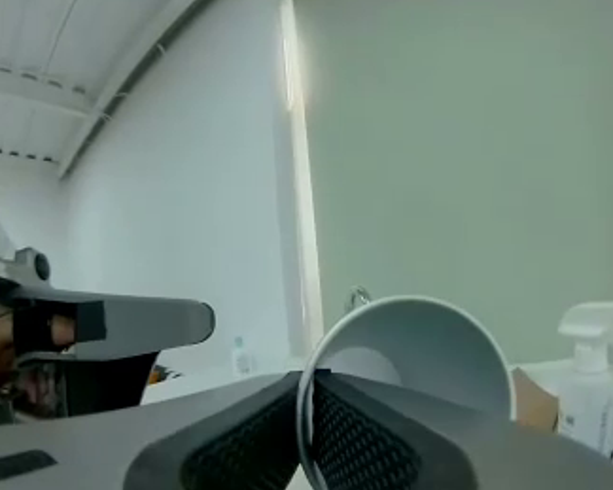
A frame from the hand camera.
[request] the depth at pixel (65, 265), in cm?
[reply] Approximately 271.8 cm
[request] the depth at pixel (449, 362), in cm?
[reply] Approximately 11.8 cm
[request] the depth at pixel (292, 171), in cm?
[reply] Approximately 102.5 cm
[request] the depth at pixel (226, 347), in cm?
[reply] Approximately 105.2 cm
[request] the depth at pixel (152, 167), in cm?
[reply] Approximately 149.8 cm
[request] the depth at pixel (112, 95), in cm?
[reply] Approximately 194.4 cm
